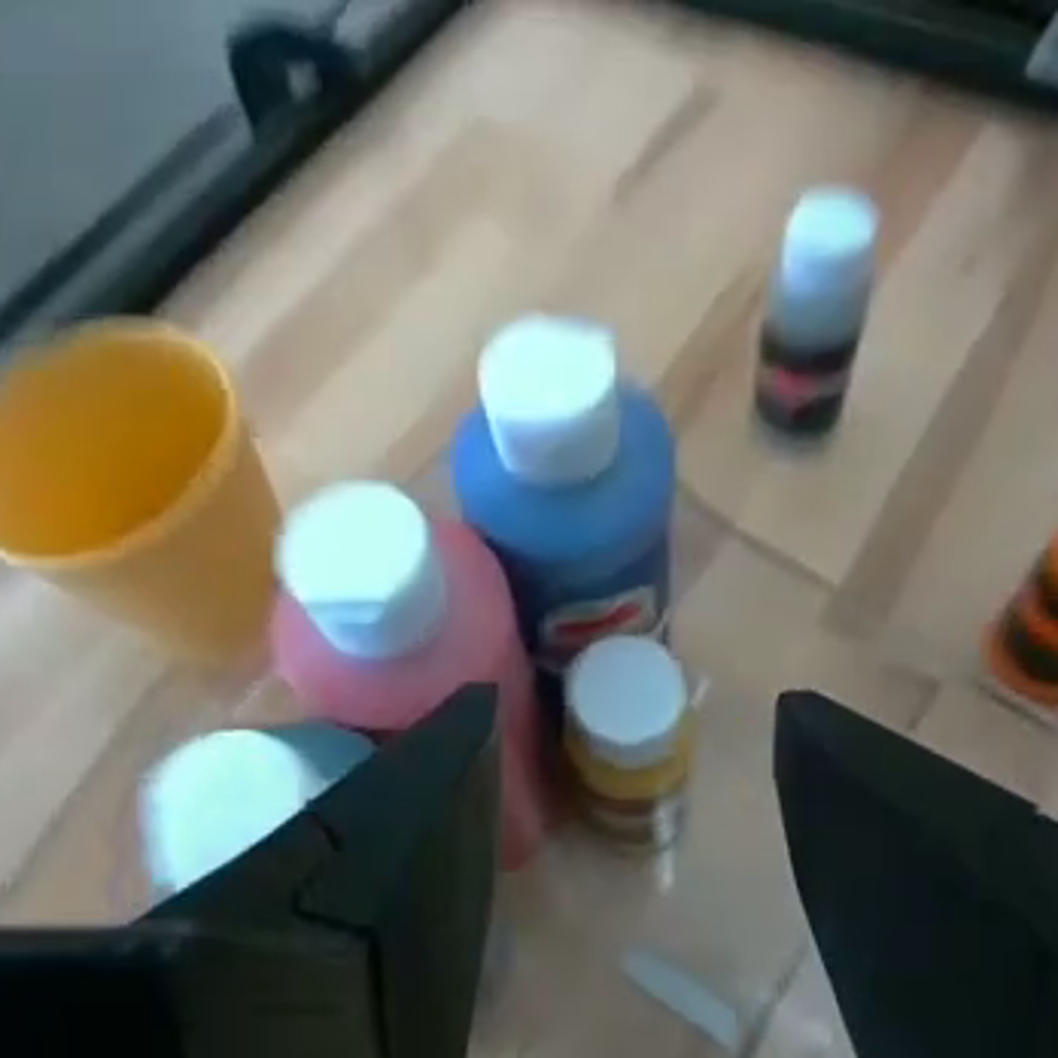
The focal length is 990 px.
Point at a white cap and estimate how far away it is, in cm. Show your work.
Pixel: (551, 405)
Endpoints: (544, 317), (553, 484)
Size in the image = √((553 - 544)² + (484 - 317)²) = 167 px
Physical size ≈ 3.3 cm
Depth = focal length · physical size / size in the image = 990 · 3.3 / 167 = 19.6 cm
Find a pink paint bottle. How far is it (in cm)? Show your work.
Pixel: (396, 633)
Endpoints: (370, 734), (499, 573)
Size in the image = √((499 - 370)² + (734 - 573)²) = 206 px
Physical size ≈ 4.1 cm
Depth = focal length · physical size / size in the image = 990 · 4.1 / 206 = 19.7 cm
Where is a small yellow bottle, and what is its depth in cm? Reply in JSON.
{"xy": [633, 734], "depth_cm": 22.0}
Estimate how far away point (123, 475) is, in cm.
31.9
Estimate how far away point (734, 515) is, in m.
0.363
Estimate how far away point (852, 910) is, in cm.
8.5
